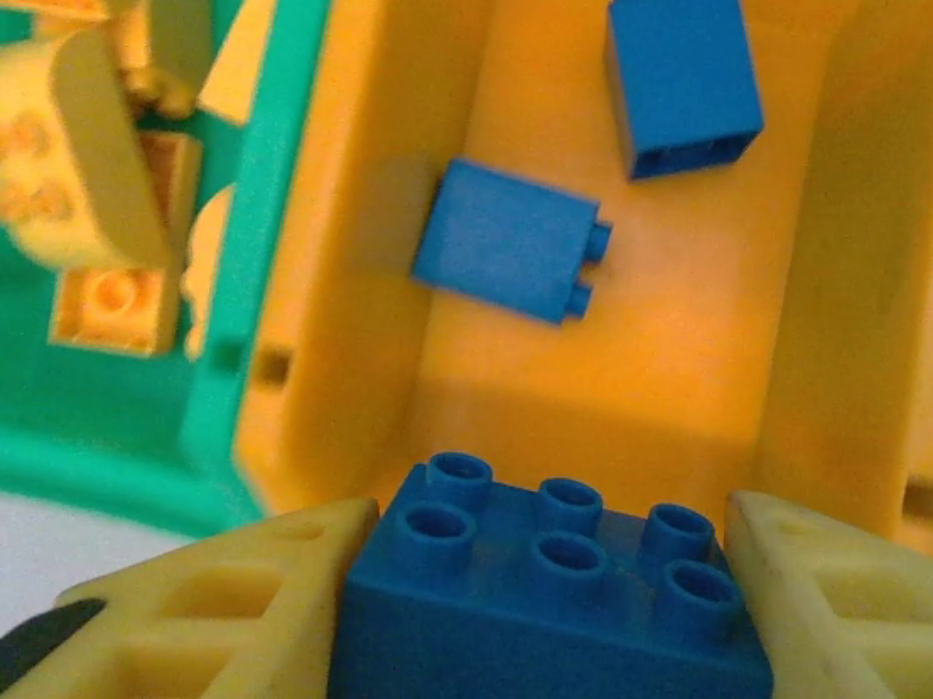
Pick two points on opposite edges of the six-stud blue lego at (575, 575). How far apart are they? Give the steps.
Actual size ≈ 4.2 cm
Edge pixels: (348, 575), (729, 575)
Size in pixels = 729 - 348 = 381 px
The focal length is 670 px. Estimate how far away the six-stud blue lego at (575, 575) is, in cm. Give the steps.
Distance from the camera = focal length * actual size / size in pixels = 670 * 4.2 / 381 = 7.4 cm
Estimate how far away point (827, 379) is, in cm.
14.3
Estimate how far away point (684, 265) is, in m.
0.188
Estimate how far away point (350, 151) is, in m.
0.119
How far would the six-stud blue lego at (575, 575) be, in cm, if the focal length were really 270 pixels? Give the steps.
Distance from the camera = focal length * actual size / size in pixels = 270 * 4.2 / 381 = 3.0 cm
